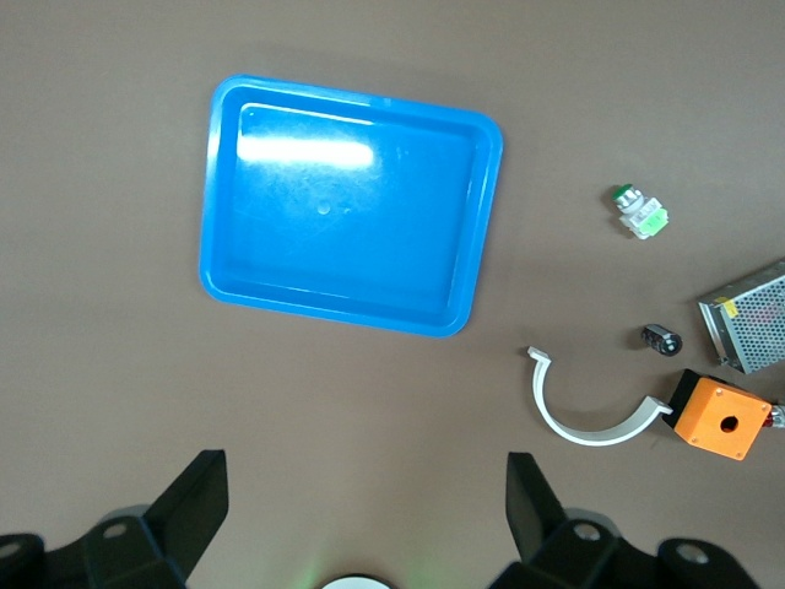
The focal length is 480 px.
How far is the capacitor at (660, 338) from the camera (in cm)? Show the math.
Physical span: about 4.7 cm
Edges: (643, 329), (679, 349)
Span in pixels = sqrt((679 - 643)^2 + (349 - 329)^2) = 41 px
Distance from the camera = focal length * physical span / span in pixels = 480 * 4.7 / 41 = 55.0 cm
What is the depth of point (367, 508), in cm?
66.9
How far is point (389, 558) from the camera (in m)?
0.69
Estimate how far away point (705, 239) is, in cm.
57.8
